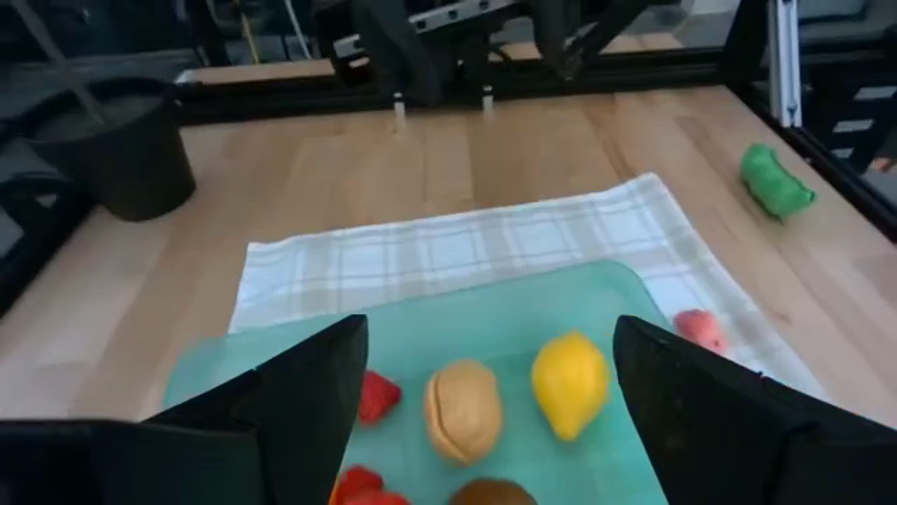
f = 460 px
The lateral shift required before the jaws line up with the lemon is 5.4 centimeters to the right.
By my estimate, the lemon is 24.8 centimeters from the camera.
